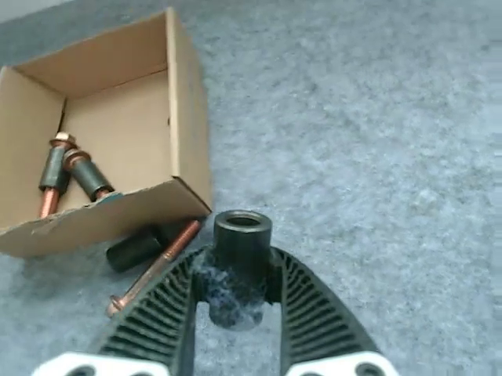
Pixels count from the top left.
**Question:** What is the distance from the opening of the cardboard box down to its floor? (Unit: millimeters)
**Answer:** 50

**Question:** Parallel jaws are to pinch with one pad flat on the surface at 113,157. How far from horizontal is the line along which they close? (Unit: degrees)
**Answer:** 89

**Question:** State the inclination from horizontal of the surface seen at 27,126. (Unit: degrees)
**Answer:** 73

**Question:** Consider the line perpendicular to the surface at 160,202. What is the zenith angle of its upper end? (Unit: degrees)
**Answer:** 88

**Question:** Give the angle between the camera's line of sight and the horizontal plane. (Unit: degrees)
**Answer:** 57

